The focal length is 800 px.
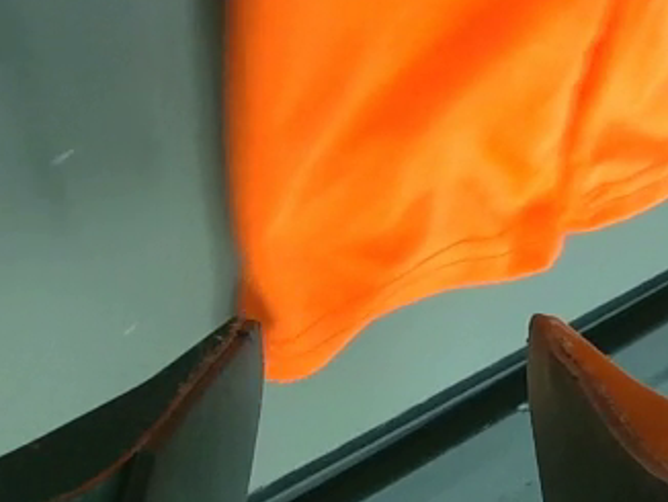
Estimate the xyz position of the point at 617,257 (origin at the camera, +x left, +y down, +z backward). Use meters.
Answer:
(-0.115, 0.002, -0.318)

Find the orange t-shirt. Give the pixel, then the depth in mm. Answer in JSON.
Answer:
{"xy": [521, 9], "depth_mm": 188}

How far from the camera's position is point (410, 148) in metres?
0.201

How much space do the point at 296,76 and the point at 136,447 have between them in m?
0.097

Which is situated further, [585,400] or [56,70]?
[56,70]

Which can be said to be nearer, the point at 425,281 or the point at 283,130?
the point at 283,130

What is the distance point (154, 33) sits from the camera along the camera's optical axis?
0.153m

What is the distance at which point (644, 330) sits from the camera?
1.233ft

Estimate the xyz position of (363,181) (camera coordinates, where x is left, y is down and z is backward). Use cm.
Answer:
(-0.8, -1.7, -19.8)

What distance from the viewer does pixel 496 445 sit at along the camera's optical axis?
34.6 centimetres

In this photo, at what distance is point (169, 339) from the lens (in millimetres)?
204

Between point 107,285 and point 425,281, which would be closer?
point 107,285

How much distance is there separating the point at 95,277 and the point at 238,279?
1.49 inches

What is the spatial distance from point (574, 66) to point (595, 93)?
23mm

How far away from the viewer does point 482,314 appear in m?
0.282

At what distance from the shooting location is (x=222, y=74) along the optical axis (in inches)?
6.58

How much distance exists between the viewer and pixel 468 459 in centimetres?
33.8

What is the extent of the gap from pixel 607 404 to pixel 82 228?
0.115 meters
